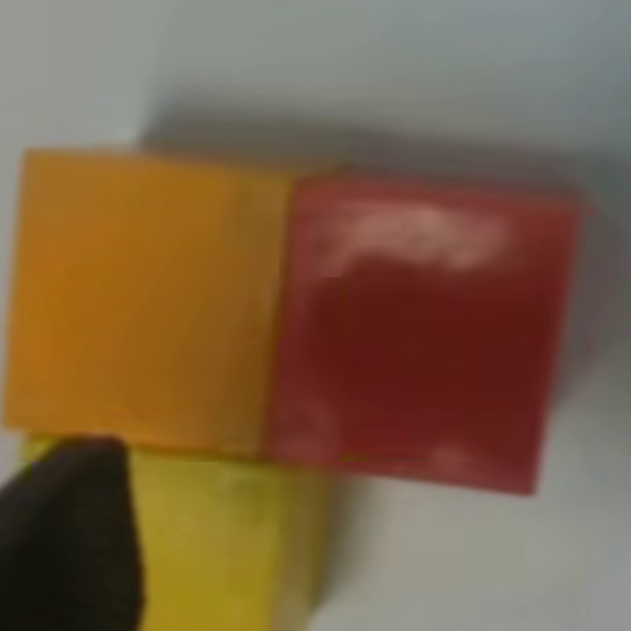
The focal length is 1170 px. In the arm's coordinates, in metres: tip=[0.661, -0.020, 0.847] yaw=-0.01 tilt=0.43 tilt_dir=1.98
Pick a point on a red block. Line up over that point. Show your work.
Red block: pixel (428, 289)
Going straight down, the gripper lands at: (526, 407)
Offset right in the image: about -0.013 m
Offset up in the image: about 0.016 m
Image right, in the arm's axes = (cos(yaw), sin(yaw)) = (cos(-0.01), sin(-0.01)) = (1.000, -0.010)
Image up, in the arm's axes = (-sin(yaw), cos(yaw)) = (0.010, 1.000)
Move = offset right * image right + offset up * image up = -0.013 * (1.000, -0.010) + 0.016 * (0.010, 1.000) = (-0.013, 0.016) m
Goal = tip + move = (0.661, -0.020) + (-0.013, 0.016) = (0.648, -0.004) m
Distance to move = sqrt((-0.013)^2 + 0.016^2) = 0.021 m
Lined up to begin with (within 0.02 m)? 0.021 >= 0.02, so no
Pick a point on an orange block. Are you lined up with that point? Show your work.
Orange block: pixel (149, 256)
Going straight down, the gripper lands at: (526, 407)
Offset right in the image: about -0.051 m
Offset up in the image: about 0.019 m
Image right, in the arm's axes = (cos(yaw), sin(yaw)) = (cos(-0.01), sin(-0.01)) = (1.000, -0.010)
Image up, in the arm's axes = (-sin(yaw), cos(yaw)) = (0.010, 1.000)
Move = offset right * image right + offset up * image up = -0.051 * (1.000, -0.010) + 0.019 * (0.010, 1.000) = (-0.051, 0.020) m
Goal = tip + move = (0.661, -0.020) + (-0.051, 0.020) = (0.610, 0.000) m
Distance to move = sqrt((-0.051)^2 + 0.020^2) = 0.055 m
Lined up (within 0.02 m)? 0.055 >= 0.02, so no
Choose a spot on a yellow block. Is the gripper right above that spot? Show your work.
Yellow block: pixel (229, 530)
Going straight down, the gripper lands at: (526, 407)
Offset right in the image: about -0.041 m
Offset up in the image: about -0.018 m
Image right, in the arm's axes = (cos(yaw), sin(yaw)) = (cos(-0.01), sin(-0.01)) = (1.000, -0.010)
Image up, in the arm's axes = (-sin(yaw), cos(yaw)) = (0.010, 1.000)
Move = offset right * image right + offset up * image up = -0.041 * (1.000, -0.010) + (-0.018) * (0.010, 1.000) = (-0.041, -0.018) m
Goal = tip + move = (0.661, -0.020) + (-0.041, -0.018) = (0.620, -0.038) m
Distance to move = sqrt((-0.041)^2 + (-0.018)^2) = 0.045 m
Lined up (within 0.02 m)? 0.045 >= 0.02, so no
